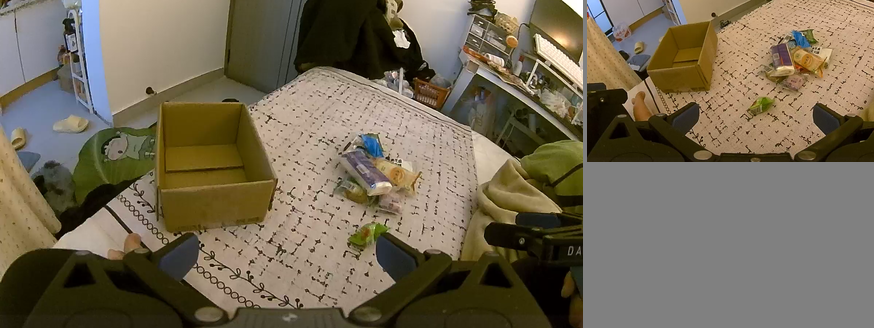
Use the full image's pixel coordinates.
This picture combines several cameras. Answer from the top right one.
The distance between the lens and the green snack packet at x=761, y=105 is 0.35 meters.
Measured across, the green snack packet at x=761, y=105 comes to 0.03 meters.
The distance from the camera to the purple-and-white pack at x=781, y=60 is 0.40 meters.
